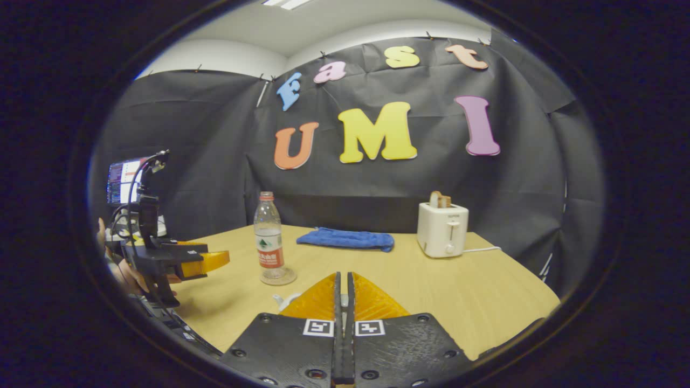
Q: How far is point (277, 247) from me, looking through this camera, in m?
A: roughly 0.344 metres
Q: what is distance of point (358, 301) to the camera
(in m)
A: roughly 0.094 metres
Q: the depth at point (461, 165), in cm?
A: roughly 55.1 centimetres
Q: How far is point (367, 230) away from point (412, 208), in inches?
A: roughly 9.1 inches
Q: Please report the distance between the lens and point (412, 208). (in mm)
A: roughly 669 millimetres
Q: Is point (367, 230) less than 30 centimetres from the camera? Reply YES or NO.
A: NO
